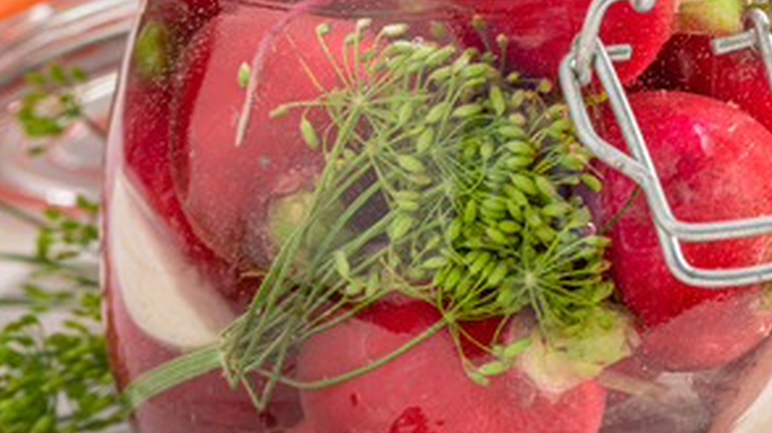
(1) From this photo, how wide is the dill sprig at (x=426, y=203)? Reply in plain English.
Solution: Close to 4.4 cm.
